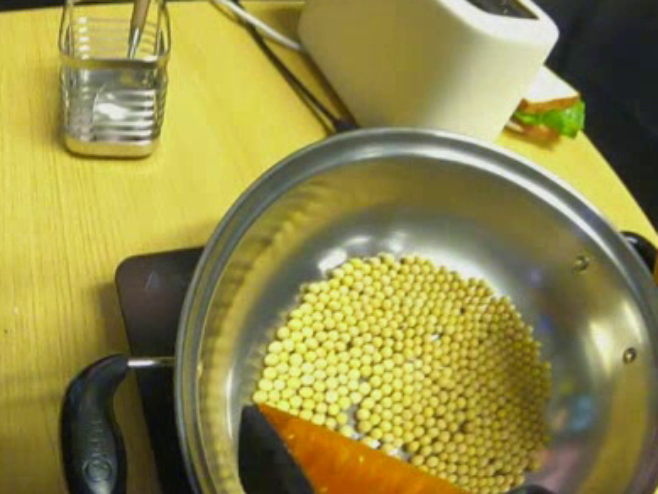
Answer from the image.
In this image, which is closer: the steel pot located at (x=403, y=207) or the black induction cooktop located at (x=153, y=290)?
black induction cooktop
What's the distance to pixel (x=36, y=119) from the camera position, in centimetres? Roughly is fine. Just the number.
38
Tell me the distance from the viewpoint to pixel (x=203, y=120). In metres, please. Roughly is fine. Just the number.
0.43
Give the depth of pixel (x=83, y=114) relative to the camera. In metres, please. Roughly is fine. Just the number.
0.33
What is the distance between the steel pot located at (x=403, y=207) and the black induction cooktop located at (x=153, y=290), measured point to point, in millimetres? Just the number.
151
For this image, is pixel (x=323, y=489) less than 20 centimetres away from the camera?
Yep
